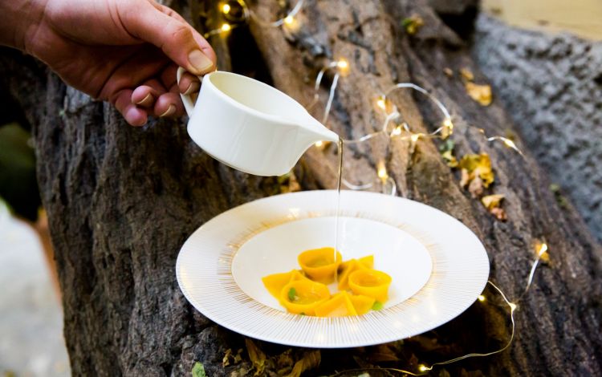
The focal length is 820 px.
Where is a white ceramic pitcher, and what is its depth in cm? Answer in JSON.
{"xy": [251, 123], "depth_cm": 62.6}
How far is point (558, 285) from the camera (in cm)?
77.1
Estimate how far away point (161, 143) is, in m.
0.83
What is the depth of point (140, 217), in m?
0.78
